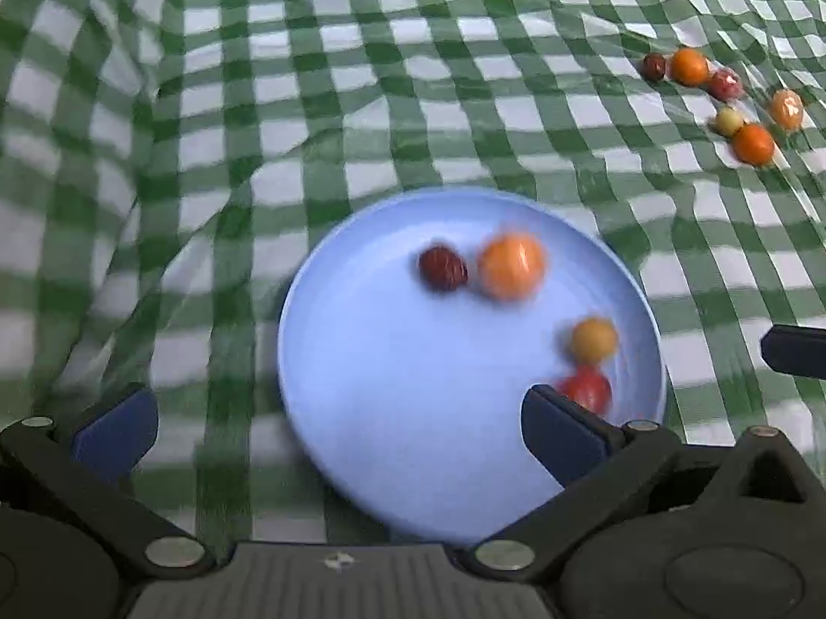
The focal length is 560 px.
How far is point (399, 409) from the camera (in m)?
0.265
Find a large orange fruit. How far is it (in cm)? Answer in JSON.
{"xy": [513, 265], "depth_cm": 28.8}
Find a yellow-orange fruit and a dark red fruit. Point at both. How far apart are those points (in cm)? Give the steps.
Yellow-orange fruit: at (594, 338), depth ≈ 26.7 cm
Dark red fruit: at (443, 267), depth ≈ 30.3 cm
Gap across the image ≈ 8.4 cm
Depth gap = 30.3 - 26.7 = 3.6 cm
Total distance = √(gap across the image² + depth gap²) = √(8.4² + 3.6²) = 9.1 cm
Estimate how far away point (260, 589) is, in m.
0.053
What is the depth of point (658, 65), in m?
0.421
